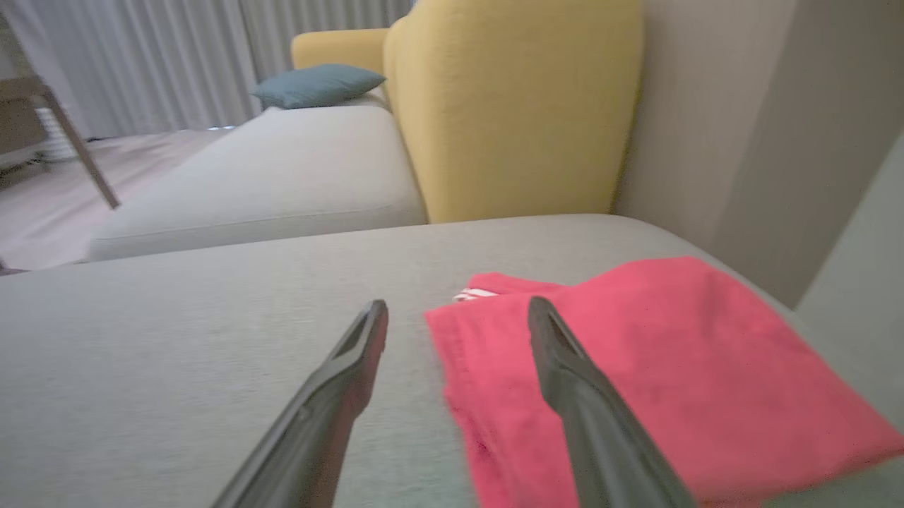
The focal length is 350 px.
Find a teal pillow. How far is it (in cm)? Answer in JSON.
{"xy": [321, 85], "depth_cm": 145.3}
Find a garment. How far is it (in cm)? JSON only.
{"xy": [760, 427], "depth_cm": 15.5}
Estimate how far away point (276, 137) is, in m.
0.92
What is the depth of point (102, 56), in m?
2.74
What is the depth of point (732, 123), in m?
0.39
